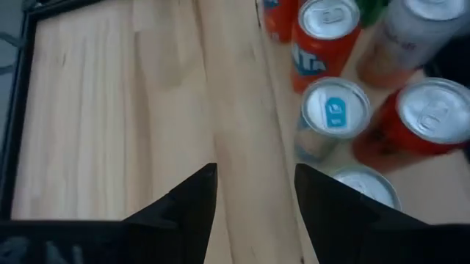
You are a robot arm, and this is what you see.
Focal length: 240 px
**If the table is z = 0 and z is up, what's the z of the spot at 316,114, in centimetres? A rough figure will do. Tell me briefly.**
Relative to the table, the height of the spot at 316,114 is 18 centimeters.

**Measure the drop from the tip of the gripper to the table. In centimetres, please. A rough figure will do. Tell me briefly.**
The tool tip's height over the table is 25 centimeters.

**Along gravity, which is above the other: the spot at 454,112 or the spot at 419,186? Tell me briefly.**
Of the spot at 454,112 and the spot at 419,186, the spot at 454,112 is higher.

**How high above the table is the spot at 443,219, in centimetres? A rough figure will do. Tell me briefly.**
The spot at 443,219 is 4 centimeters above the table.

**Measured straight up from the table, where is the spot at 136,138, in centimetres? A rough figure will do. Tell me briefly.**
The spot at 136,138 is 0 centimeters above the table.

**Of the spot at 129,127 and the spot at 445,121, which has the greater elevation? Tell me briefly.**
The one that's higher is the spot at 445,121.

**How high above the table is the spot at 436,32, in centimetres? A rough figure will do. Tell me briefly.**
Relative to the table, the height of the spot at 436,32 is 15 centimeters.

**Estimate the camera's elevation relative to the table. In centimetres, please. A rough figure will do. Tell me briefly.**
The lens's height over the table is 36 centimeters.

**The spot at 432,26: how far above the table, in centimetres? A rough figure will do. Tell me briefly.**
The spot at 432,26 is 16 centimeters above the table.

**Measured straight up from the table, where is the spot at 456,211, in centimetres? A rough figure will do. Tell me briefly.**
Measured up from the table, the spot at 456,211 is at 4 centimeters.

